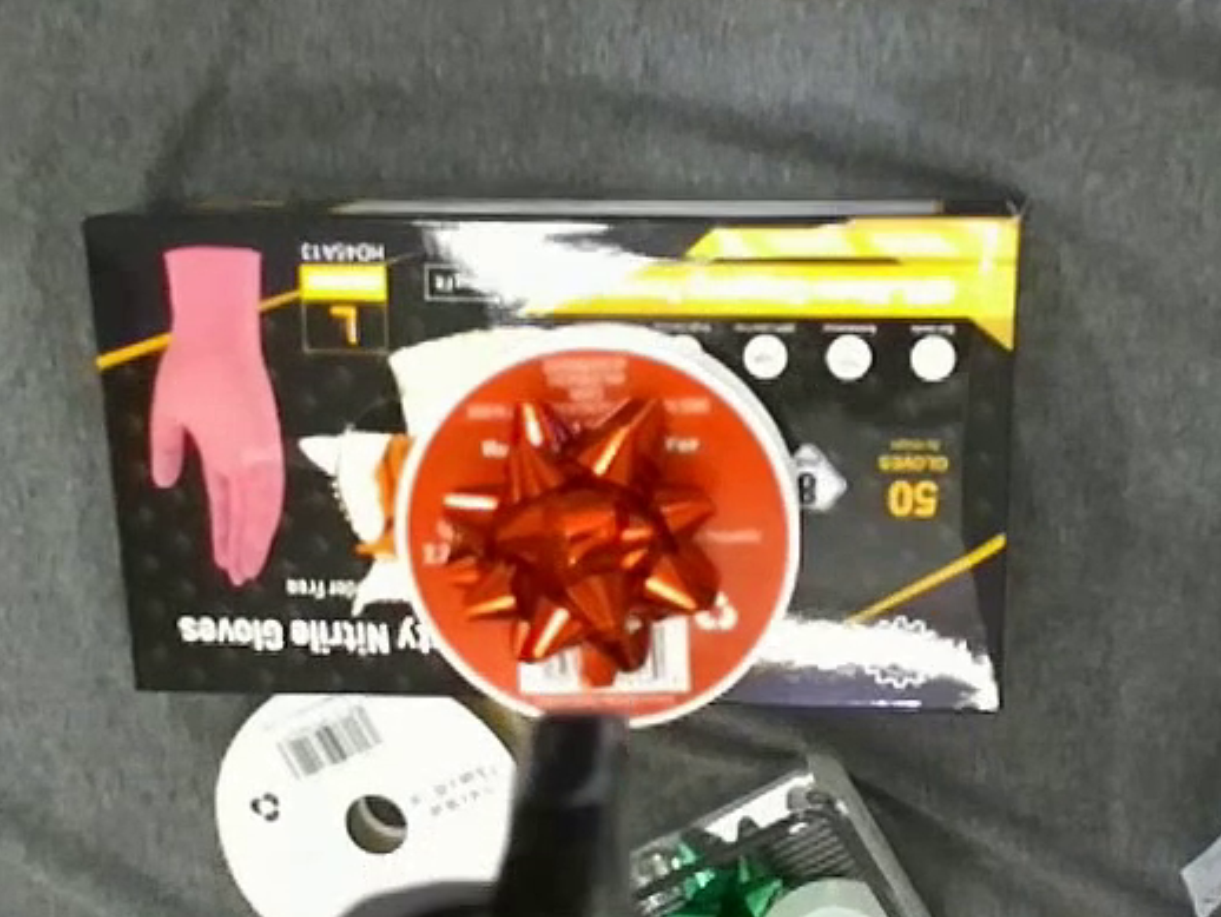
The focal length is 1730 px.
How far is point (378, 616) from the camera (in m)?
0.463
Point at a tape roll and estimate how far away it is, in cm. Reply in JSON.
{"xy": [828, 906], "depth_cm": 51.1}
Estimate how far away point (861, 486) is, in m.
0.443
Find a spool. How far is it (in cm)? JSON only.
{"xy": [585, 371], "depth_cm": 41.0}
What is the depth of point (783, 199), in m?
0.475
